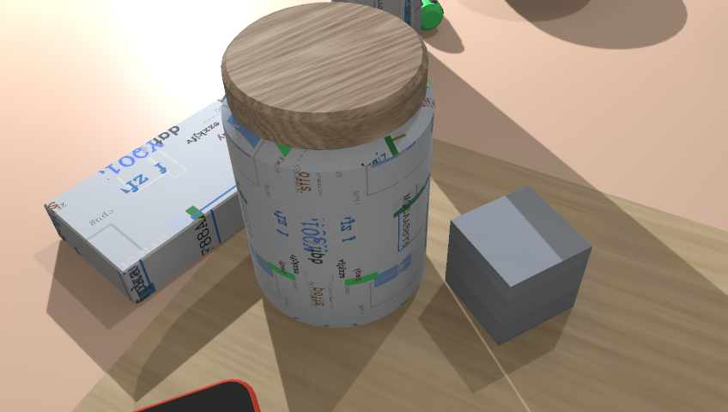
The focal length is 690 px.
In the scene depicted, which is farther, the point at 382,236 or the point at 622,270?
the point at 622,270

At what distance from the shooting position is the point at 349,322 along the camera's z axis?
28.0 cm

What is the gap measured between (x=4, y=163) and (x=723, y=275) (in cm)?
35.8

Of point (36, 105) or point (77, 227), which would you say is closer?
point (77, 227)

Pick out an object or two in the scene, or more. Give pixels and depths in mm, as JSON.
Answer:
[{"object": "cube", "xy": [515, 263], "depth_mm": 261}]

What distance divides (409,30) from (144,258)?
14.4 centimetres

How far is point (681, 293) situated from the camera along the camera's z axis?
29.7 cm

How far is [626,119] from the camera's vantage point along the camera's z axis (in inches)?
14.98

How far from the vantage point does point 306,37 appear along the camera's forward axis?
0.786 ft

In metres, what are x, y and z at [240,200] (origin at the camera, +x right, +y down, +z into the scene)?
(-0.046, -0.002, 0.261)

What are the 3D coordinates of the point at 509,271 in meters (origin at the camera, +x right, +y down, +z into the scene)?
(0.054, 0.024, 0.258)

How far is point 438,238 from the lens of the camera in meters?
0.323

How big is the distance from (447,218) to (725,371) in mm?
132

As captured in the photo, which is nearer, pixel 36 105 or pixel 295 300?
pixel 295 300

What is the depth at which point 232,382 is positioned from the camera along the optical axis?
264 millimetres

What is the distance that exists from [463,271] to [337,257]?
0.202 ft

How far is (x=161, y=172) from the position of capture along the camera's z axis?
32.6cm

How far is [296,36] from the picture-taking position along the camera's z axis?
240mm
